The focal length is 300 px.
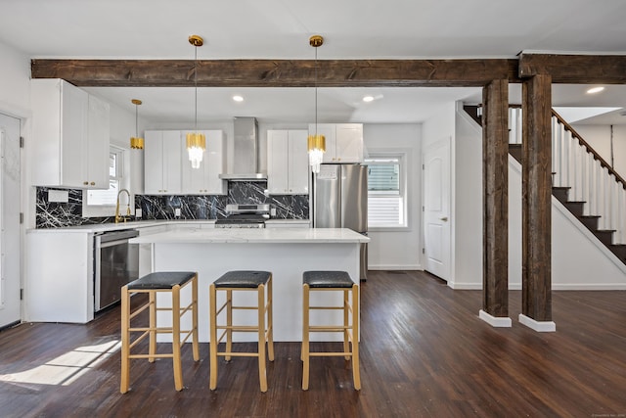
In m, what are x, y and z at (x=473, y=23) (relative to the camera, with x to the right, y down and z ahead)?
(1.30, -1.50, 2.45)

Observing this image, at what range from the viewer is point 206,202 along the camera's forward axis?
17.0ft

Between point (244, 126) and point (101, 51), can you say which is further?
point (244, 126)

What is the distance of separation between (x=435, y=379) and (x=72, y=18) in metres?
3.80

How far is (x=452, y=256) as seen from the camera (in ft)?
14.1

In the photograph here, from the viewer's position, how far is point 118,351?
2.41 metres

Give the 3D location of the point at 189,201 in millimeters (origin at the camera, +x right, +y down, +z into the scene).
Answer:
(-2115, -134, 5184)

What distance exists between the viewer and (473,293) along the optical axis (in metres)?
4.02

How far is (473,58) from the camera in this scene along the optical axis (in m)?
3.00

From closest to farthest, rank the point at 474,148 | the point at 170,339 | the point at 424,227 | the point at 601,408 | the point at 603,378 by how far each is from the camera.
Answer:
the point at 601,408
the point at 603,378
the point at 170,339
the point at 474,148
the point at 424,227

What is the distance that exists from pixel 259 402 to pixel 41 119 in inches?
133

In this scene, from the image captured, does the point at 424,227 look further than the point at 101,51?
Yes

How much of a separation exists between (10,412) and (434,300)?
377 cm

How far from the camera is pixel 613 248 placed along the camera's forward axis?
412 cm

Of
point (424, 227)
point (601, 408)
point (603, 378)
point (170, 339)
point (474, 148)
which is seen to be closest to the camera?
point (601, 408)

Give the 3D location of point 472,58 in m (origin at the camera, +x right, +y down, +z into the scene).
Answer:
(1.58, -1.49, 3.00)

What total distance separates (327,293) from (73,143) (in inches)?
119

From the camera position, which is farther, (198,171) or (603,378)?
(198,171)

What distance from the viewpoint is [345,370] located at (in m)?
2.15

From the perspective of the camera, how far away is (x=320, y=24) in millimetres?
2467

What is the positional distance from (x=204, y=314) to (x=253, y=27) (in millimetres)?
2439

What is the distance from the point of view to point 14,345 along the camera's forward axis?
250 centimetres

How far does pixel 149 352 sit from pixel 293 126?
3945 mm
